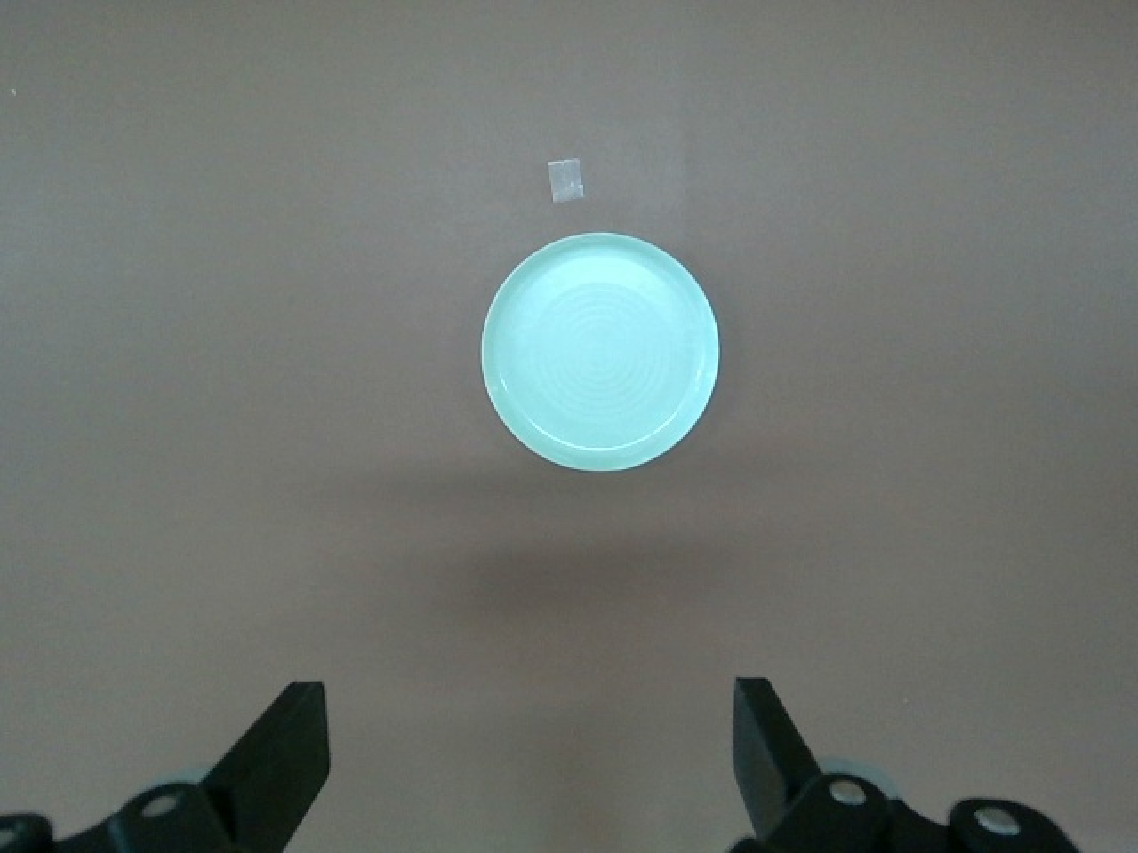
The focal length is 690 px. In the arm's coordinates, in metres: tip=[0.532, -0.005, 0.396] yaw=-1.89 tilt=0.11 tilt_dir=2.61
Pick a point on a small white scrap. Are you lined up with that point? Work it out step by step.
Small white scrap: at (566, 185)
Going straight down, the gripper lands at: (573, 413)
Offset right in the picture ≈ -0.001 m
Offset up in the picture ≈ 0.176 m
Picture right, in the arm's axes = (cos(yaw), sin(yaw)) = (cos(-1.89), sin(-1.89)) = (-0.314, -0.949)
Picture up, in the arm's axes = (-sin(yaw), cos(yaw)) = (0.949, -0.314)
Move = offset right × picture right + offset up × picture up = -0.001 × (-0.314, -0.949) + 0.176 × (0.949, -0.314) = (0.167, -0.054) m
New position = tip + move = (0.532, -0.005) + (0.167, -0.054) = (0.699, -0.059) m
Distance to move = √(0.167² + (-0.054)²) = 0.176 m
Lined up (within 0.02 m)? 0.176 ≥ 0.02, so no
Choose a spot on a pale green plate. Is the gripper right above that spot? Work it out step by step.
Pale green plate: at (598, 336)
Going straight down, the gripper lands at: (573, 413)
Offset right in the picture ≈ 0.021 m
Offset up in the picture ≈ 0.061 m
Picture right, in the arm's axes = (cos(yaw), sin(yaw)) = (cos(-1.89), sin(-1.89)) = (-0.314, -0.949)
Picture up, in the arm's axes = (-sin(yaw), cos(yaw)) = (0.949, -0.314)
Move = offset right × picture right + offset up × picture up = 0.021 × (-0.314, -0.949) + 0.061 × (0.949, -0.314) = (0.051, -0.039) m
New position = tip + move = (0.532, -0.005) + (0.051, -0.039) = (0.583, -0.044) m
Distance to move = √(0.051² + (-0.039)²) = 0.064 m
Lined up (within 0.02 m)? 0.064 ≥ 0.02, so no
